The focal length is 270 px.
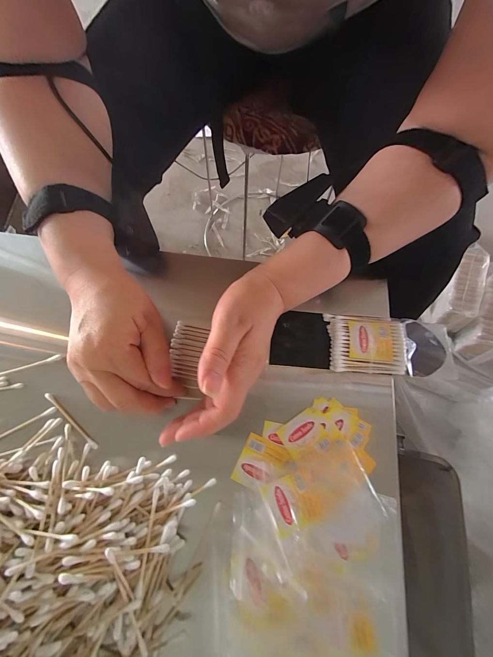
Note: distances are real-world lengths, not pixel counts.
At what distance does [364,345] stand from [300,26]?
0.370 metres

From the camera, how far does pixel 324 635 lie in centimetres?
20.1

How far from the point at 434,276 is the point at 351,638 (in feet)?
1.146

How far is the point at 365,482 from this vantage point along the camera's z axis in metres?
0.236

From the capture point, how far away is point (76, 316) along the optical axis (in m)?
0.220

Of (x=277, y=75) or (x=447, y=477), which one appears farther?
(x=447, y=477)

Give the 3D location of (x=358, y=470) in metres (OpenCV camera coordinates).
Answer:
(0.100, 0.127, 0.241)

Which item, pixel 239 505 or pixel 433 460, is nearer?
pixel 239 505

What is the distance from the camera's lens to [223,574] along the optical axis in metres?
0.204

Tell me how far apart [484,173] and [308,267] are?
6.33 inches

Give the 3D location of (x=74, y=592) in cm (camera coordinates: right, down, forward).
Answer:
(-12.4, 19.1, 19.4)

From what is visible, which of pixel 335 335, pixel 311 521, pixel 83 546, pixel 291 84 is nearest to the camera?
pixel 83 546

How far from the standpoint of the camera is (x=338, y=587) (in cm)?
21.2

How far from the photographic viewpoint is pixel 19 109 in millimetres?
237

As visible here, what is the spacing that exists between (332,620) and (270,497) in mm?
93

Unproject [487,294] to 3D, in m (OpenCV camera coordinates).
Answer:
(0.619, -0.086, 0.690)

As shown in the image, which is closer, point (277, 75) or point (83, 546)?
point (83, 546)

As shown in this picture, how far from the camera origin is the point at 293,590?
0.663 ft

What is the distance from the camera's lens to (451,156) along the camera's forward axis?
21.8cm

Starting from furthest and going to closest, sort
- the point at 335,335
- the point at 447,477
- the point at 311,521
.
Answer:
the point at 447,477, the point at 335,335, the point at 311,521

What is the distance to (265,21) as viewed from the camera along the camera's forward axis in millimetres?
306

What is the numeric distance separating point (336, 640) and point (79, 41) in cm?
55.1

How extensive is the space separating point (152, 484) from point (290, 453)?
0.410 feet
